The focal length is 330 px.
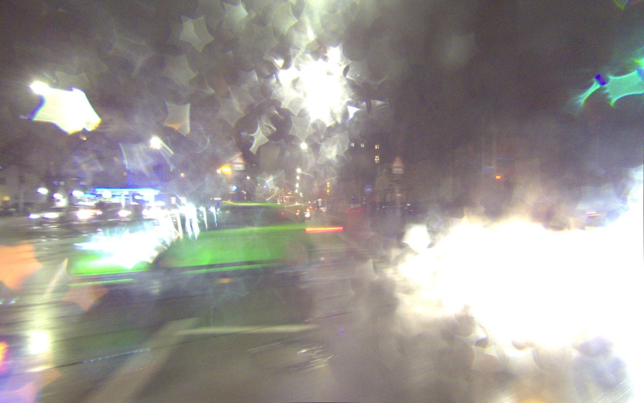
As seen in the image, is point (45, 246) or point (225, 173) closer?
point (45, 246)

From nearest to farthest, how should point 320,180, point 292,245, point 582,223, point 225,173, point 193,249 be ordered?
point 582,223 → point 193,249 → point 292,245 → point 225,173 → point 320,180

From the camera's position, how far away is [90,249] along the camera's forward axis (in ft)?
31.1

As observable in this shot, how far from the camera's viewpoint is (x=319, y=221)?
645 centimetres

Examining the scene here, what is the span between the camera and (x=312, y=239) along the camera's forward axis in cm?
631

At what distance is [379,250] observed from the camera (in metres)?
9.24

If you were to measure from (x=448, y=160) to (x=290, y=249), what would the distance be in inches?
1220

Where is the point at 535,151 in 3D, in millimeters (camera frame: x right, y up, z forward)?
(18362, 4349, 28746)

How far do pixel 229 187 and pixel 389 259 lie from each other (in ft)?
49.3

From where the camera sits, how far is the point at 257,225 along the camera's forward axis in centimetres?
585

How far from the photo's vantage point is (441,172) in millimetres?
35903

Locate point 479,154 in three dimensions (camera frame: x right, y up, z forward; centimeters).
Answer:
(1204, 368, 2559)

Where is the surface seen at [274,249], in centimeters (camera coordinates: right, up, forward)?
(-89, -79, 595)

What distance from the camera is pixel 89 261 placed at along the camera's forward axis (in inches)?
295

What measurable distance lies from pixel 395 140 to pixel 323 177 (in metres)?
19.3

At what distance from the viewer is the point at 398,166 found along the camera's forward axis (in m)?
21.6

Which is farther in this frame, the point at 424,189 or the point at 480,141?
the point at 424,189

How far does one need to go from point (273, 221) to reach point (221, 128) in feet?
51.8

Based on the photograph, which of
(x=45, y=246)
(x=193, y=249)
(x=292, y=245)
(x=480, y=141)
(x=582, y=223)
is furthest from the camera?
(x=480, y=141)

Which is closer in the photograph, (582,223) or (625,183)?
(582,223)

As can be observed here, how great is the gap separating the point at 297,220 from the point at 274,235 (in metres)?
0.53

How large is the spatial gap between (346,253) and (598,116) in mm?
43920

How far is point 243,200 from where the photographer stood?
634 centimetres
